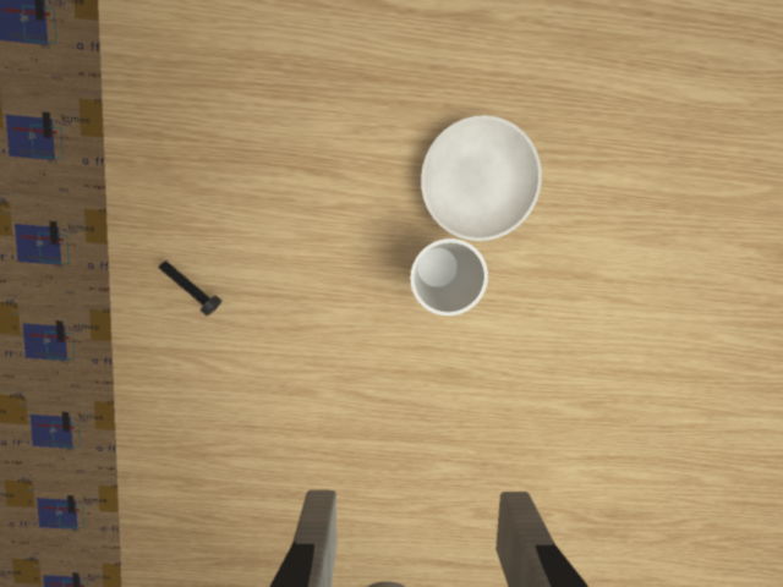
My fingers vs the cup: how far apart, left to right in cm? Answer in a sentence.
Measured sideways from the fingers, the position of the cup is 6.2 cm to the right.
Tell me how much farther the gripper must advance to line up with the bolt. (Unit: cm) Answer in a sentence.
Ignoring sideways offset, the bolt is ahead of the fingertips along the gripper's pointing direction by 32.5 cm.
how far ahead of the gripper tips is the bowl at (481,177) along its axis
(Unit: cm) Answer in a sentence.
The fingertips would draw level with the bowl after a forward move of 34.1 cm.
